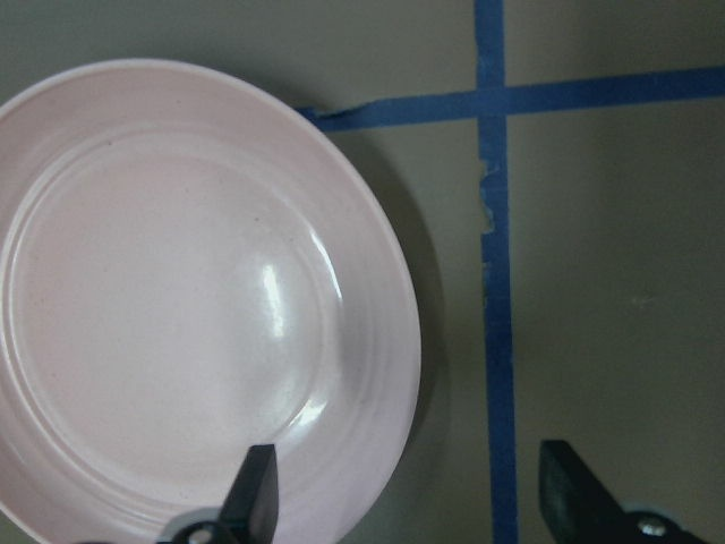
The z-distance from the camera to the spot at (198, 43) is 20.1 cm.
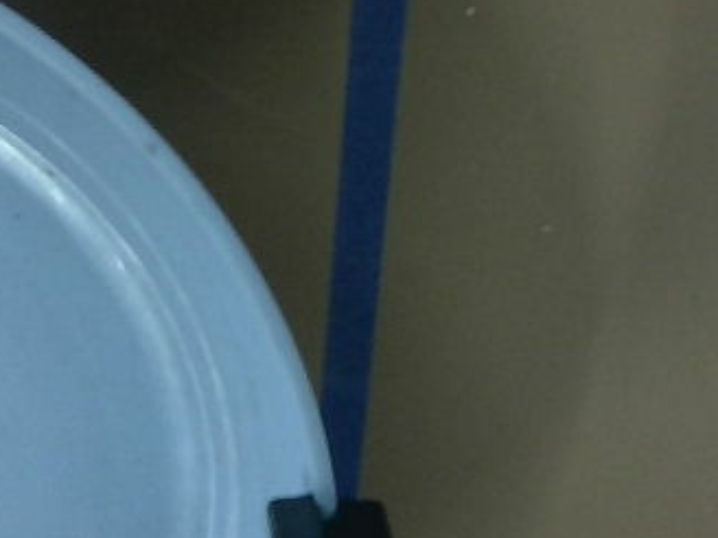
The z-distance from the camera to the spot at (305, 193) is 19.7 cm.
